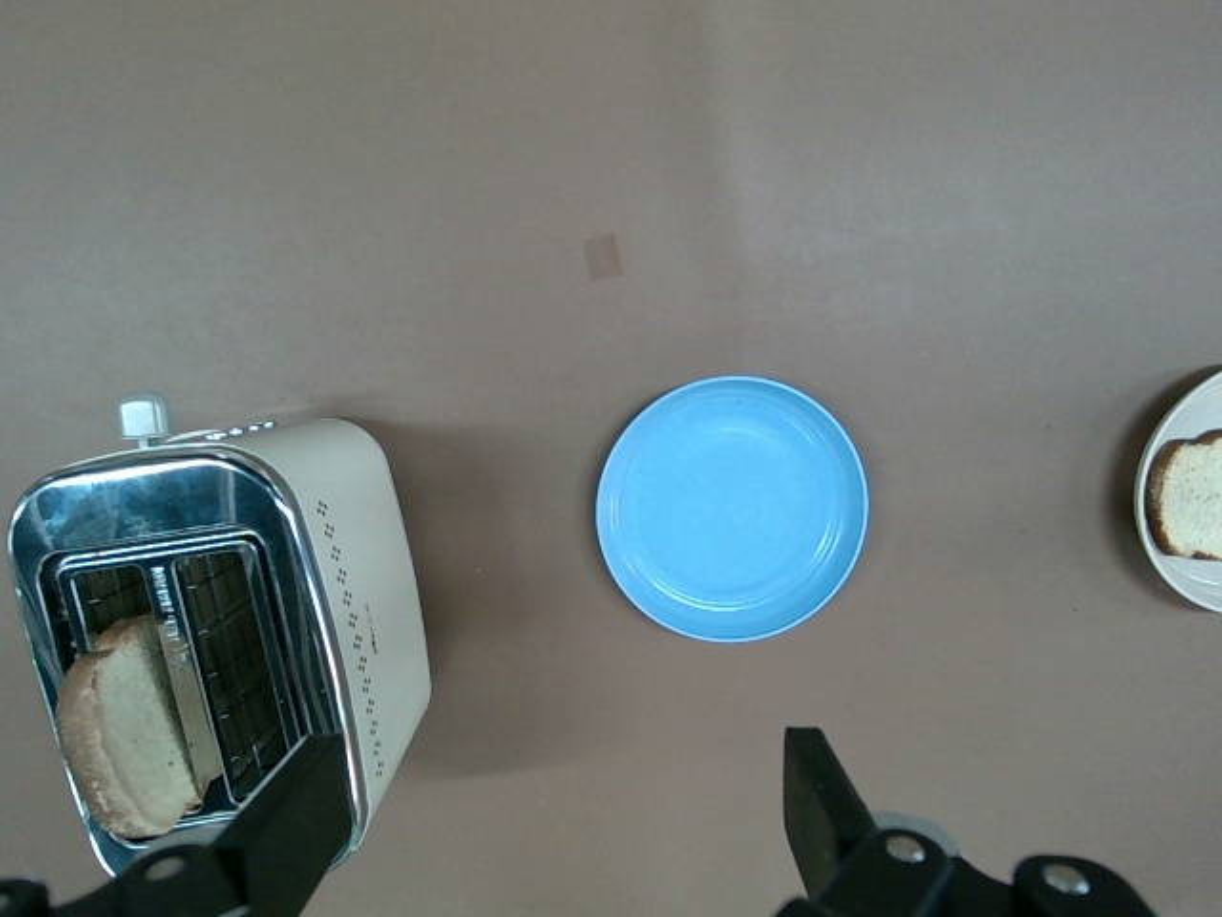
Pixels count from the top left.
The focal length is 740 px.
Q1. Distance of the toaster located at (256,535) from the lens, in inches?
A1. 14.6 inches

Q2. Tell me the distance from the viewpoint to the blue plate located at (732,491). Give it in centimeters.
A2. 55.2 centimeters

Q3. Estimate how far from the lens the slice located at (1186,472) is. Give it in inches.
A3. 21.3 inches

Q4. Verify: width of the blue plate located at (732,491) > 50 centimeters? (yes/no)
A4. No

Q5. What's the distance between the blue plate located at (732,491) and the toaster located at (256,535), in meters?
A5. 0.323 meters

